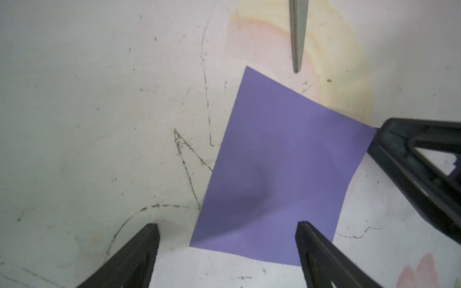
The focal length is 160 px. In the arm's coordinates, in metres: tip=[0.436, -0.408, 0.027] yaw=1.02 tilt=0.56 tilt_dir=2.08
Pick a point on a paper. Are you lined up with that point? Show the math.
Paper: pixel (293, 150)
Where the gripper would land: (222, 223)
Gap right in the picture ≈ 0.054 m
Gap up in the picture ≈ 0.044 m
Picture right, in the arm's axes = (cos(yaw), sin(yaw)) = (cos(1.02), sin(1.02)) = (0.523, 0.852)
Picture up, in the arm's axes = (-sin(yaw), cos(yaw)) = (-0.852, 0.523)
Move = gap right · picture right + gap up · picture up = 0.054 · (0.523, 0.852) + 0.044 · (-0.852, 0.523) = (-0.009, 0.069) m
New position = tip + move = (0.436, -0.408) + (-0.009, 0.069) = (0.427, -0.339) m
Length of the move = √((-0.009)² + 0.069²) = 0.070 m
Lined up (within 0.02 m)? 0.070 ≥ 0.02, so no
